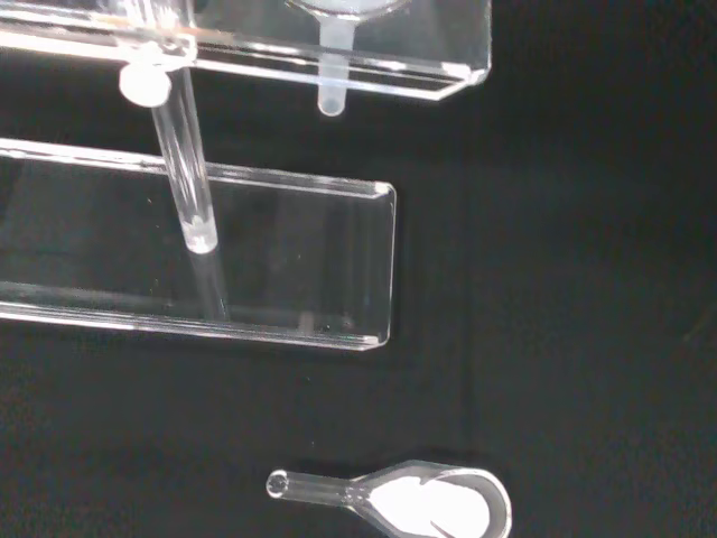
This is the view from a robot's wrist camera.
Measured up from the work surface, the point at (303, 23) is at 19cm.
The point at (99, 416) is 0cm above the work surface.
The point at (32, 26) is 18cm above the work surface.
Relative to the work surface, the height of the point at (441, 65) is 19cm.
